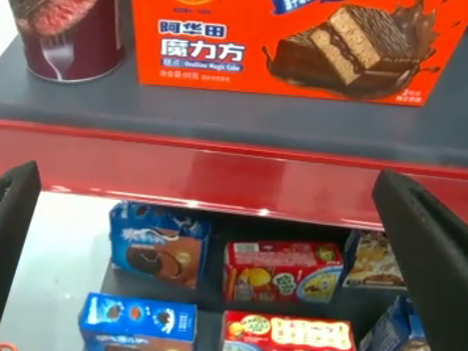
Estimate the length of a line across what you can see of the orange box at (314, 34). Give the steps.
Physical span ≈ 16.8 cm
Endpoints: (137, 34), (462, 34)
Span in pixels = 462 − 137 = 325 px
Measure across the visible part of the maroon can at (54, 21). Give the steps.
Physical span ≈ 6.0 cm
Endpoints: (17, 24), (118, 17)
Span in pixels = √((118 − 17)² + (24 − 17)²) = 101 px
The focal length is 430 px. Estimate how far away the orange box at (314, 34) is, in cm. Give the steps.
Distance = focal length × physical span ÷ span in pixels = 430 × 16.8 ÷ 325 = 22.2 cm
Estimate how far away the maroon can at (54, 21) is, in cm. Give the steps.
Distance = focal length × physical span ÷ span in pixels = 430 × 6.0 ÷ 101 = 25.5 cm
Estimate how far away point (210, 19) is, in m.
0.231
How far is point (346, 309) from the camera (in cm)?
57.6
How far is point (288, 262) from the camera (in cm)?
53.8
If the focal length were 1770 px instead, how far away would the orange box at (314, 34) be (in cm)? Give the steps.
Distance = focal length × physical span ÷ span in pixels = 1770 × 16.8 ÷ 325 = 91.5 cm
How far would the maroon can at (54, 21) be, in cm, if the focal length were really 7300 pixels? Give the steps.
Distance = focal length × physical span ÷ span in pixels = 7300 × 6.0 ÷ 101 = 433.7 cm
